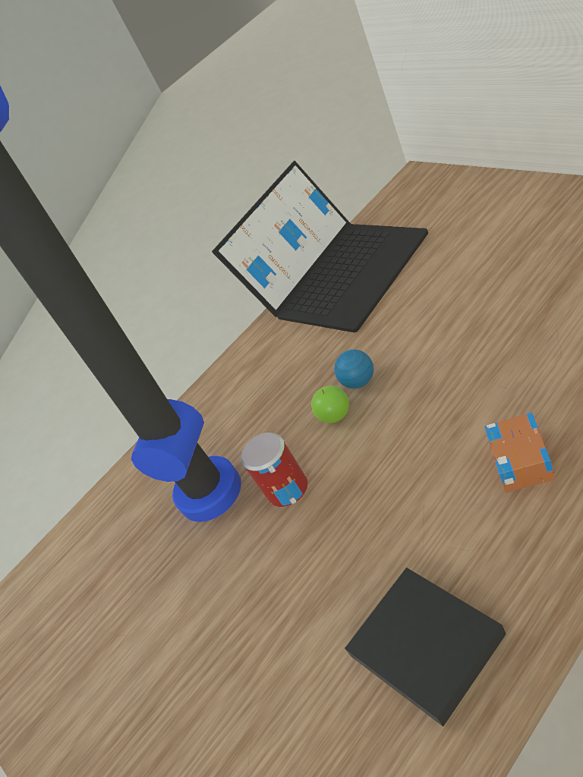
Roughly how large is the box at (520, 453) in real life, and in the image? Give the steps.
Real size ≈ 10.1 cm
Edges: (509, 419), (530, 485)
Apparent size = √((530 - 509)² + (485 - 419)²) = 69 px
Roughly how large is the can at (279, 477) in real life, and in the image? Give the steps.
Real size ≈ 12.6 cm
Edges: (253, 437), (296, 502)
Apparent size = √((296 - 253)² + (502 - 437)²) = 78 px
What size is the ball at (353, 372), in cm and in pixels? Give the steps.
Real size ≈ 6.7 cm
Edges: (353, 349), (353, 388)
Apparent size = 388 - 349 = 39 px
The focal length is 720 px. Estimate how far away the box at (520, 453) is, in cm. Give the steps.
Depth = focal length · real size / apparent size = 720 · 10.1 / 69 = 105.4 cm
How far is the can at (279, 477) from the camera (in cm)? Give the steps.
Depth = focal length · real size / apparent size = 720 · 12.6 / 78 = 116.3 cm
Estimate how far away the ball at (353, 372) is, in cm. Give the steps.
Depth = focal length · real size / apparent size = 720 · 6.7 / 39 = 123.7 cm
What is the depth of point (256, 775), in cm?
90.0
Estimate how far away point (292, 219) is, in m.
1.57
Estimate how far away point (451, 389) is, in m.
1.21
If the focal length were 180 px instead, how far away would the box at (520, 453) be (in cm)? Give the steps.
Depth = focal length · real size / apparent size = 180 · 10.1 / 69 = 26.3 cm
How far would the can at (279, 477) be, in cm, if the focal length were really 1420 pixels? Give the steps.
Depth = focal length · real size / apparent size = 1420 · 12.6 / 78 = 229.4 cm
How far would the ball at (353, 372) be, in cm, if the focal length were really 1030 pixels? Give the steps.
Depth = focal length · real size / apparent size = 1030 · 6.7 / 39 = 176.9 cm
